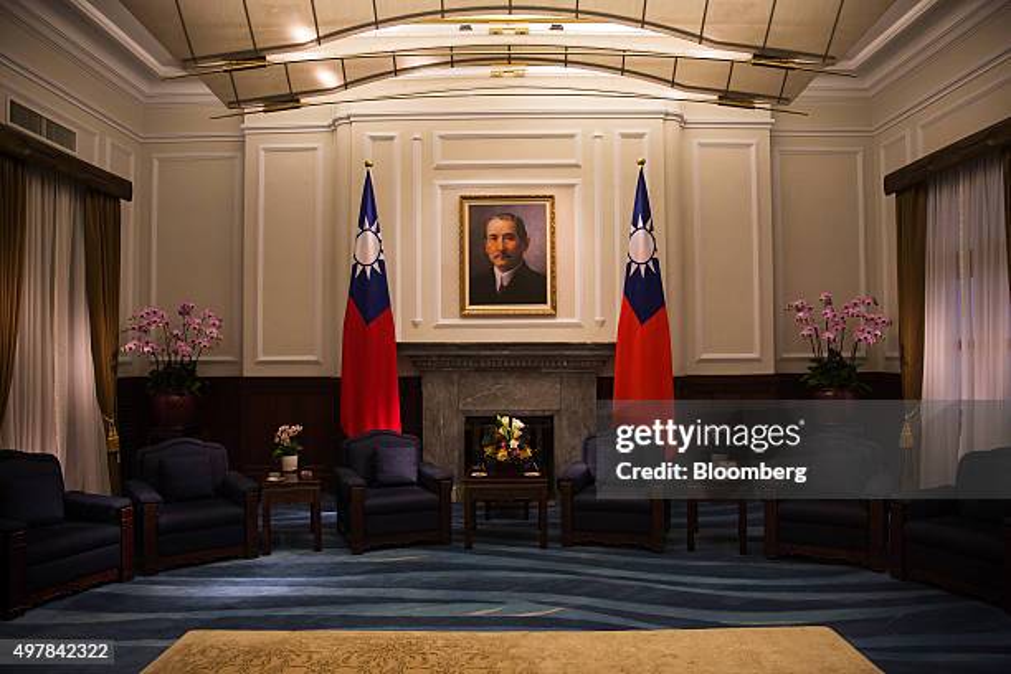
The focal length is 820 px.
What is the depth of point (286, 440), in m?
6.46
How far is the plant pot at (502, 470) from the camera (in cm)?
639.1
